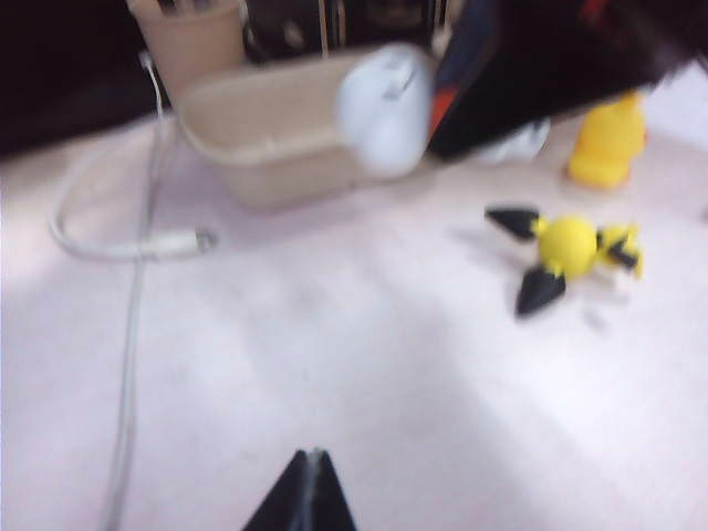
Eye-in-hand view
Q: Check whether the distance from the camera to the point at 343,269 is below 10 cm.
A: No
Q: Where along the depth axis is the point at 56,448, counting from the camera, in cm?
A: 20.5 cm
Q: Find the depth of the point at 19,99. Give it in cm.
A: 30.0 cm
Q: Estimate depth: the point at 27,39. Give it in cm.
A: 29.1 cm
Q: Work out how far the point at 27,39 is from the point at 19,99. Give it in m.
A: 0.035 m
